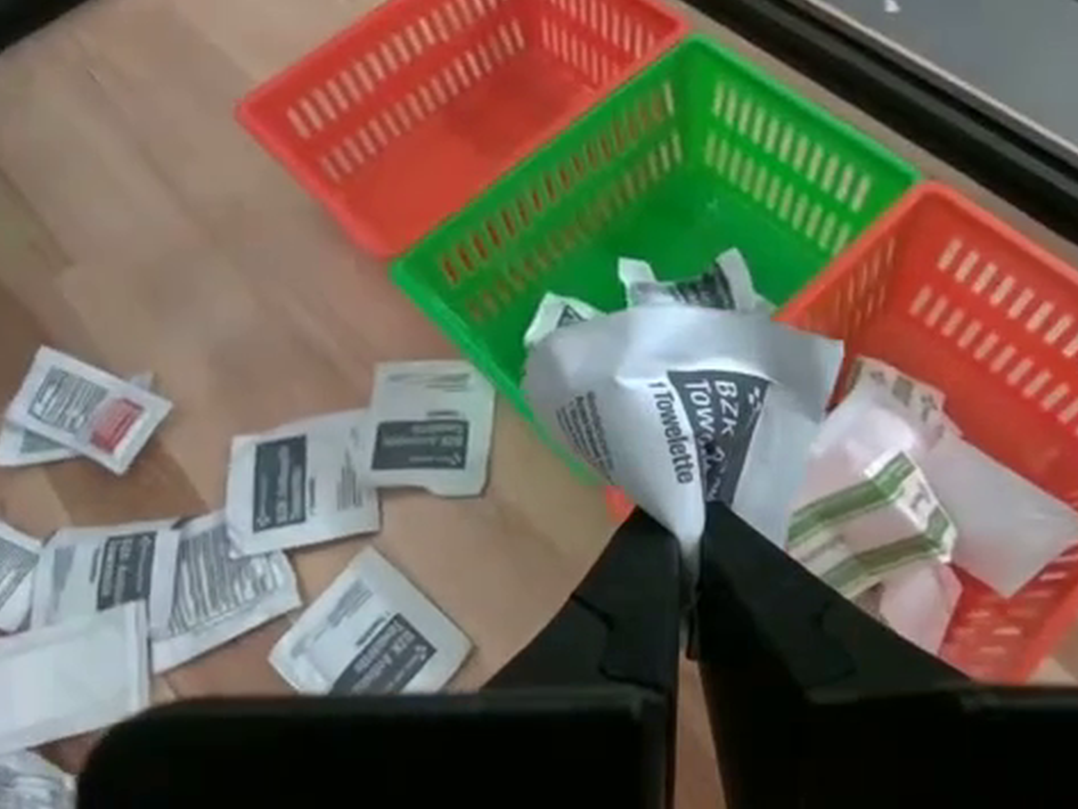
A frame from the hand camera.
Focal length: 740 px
> How wide is the white towelette packet at <680, 390>, so I know how far to open the claw?
(1) 2.8 centimeters
(2) 4.5 centimeters
2
> The green basket or the white towelette packet at <680, 390>: which one is nearer the camera?
(1) the white towelette packet
(2) the green basket
1
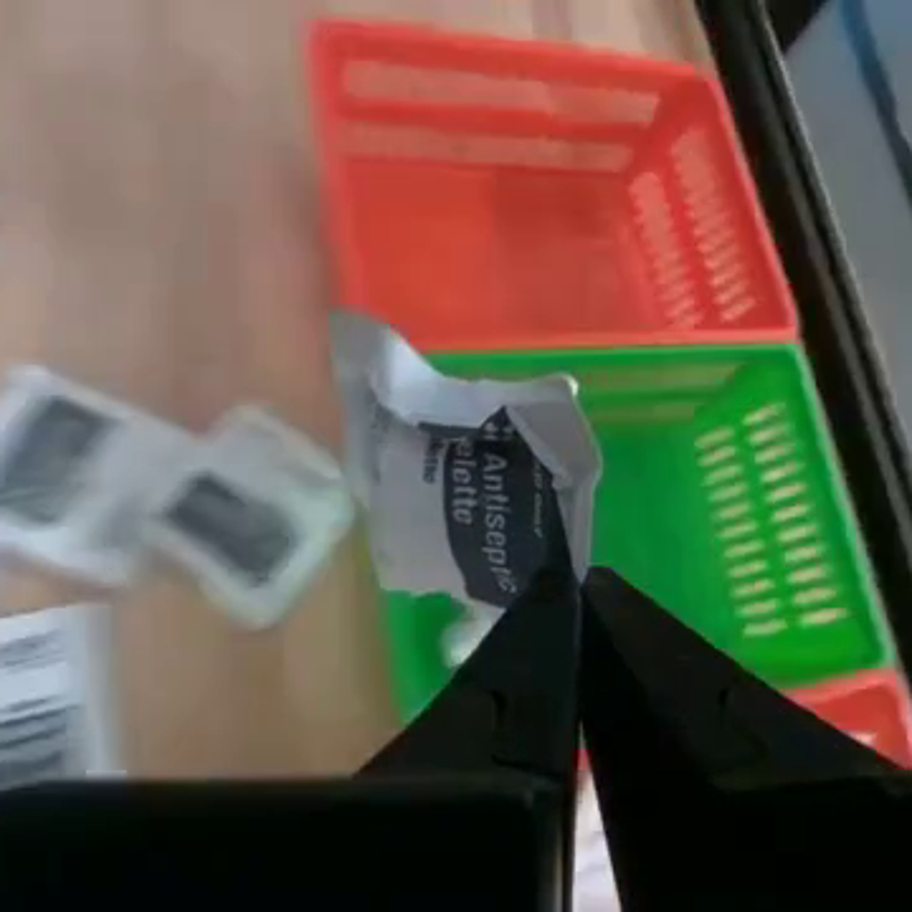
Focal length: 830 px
> How wide is the printed white packet at <252, 502>, so I know how far to open the claw?
(1) 5.2 centimeters
(2) 10.1 centimeters
1
> The orange basket at <551, 226> or the printed white packet at <252, 502>: which one is nearer the camera?
(1) the printed white packet
(2) the orange basket
1
